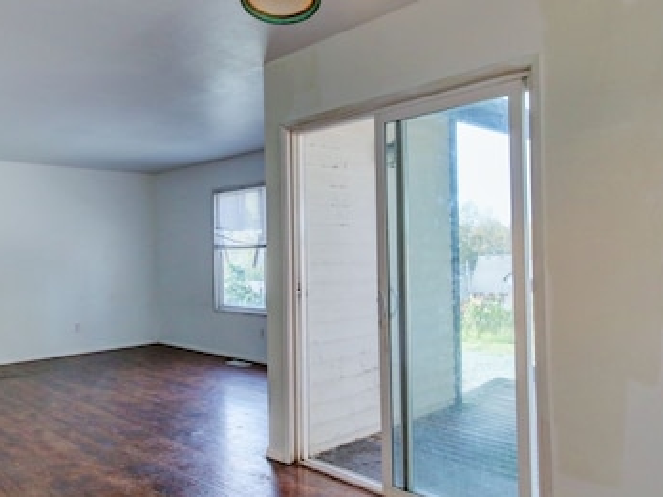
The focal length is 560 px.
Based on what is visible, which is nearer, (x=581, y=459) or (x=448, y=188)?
(x=581, y=459)

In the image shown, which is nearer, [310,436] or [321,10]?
[321,10]

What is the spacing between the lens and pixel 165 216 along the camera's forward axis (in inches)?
315

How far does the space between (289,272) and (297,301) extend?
7.3 inches

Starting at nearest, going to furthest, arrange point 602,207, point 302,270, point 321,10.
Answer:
point 602,207
point 321,10
point 302,270

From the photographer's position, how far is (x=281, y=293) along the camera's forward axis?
347cm

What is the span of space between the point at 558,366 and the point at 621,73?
1.16m

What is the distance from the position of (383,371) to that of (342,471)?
2.44 feet

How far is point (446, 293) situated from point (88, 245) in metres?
6.09

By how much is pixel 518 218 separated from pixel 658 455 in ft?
3.34

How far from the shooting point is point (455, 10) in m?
2.60

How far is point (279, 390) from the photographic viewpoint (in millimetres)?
3469

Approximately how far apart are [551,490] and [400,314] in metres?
1.03

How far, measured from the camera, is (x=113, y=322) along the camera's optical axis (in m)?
7.69

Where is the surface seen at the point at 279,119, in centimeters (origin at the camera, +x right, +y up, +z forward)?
(-33, 82, 347)

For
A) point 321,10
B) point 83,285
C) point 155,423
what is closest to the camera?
point 321,10

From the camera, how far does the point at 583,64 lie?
7.38ft

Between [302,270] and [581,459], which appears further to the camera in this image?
[302,270]

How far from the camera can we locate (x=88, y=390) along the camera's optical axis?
531cm

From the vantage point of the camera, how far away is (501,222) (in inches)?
102

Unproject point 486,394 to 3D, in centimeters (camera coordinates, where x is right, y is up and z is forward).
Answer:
(71, -68, 265)

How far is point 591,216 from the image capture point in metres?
2.25

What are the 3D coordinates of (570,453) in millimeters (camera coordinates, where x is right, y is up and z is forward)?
(937, -811, 2291)
